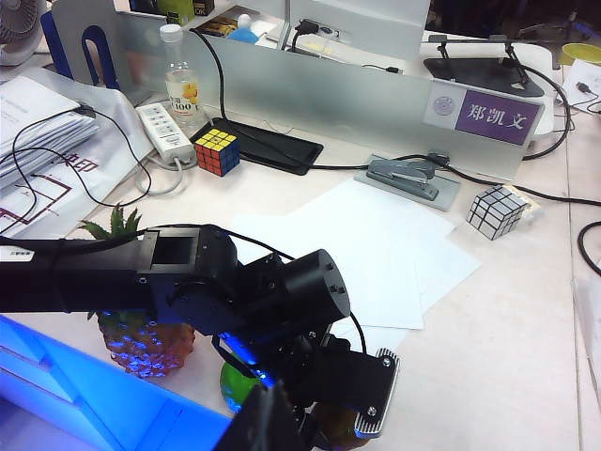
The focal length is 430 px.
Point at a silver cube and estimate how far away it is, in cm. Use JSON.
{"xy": [497, 209], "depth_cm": 68.4}
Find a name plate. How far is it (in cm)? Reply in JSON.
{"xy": [485, 115], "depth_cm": 75.3}
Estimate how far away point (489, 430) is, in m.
0.49
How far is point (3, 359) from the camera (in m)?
0.86
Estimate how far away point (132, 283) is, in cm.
31.1
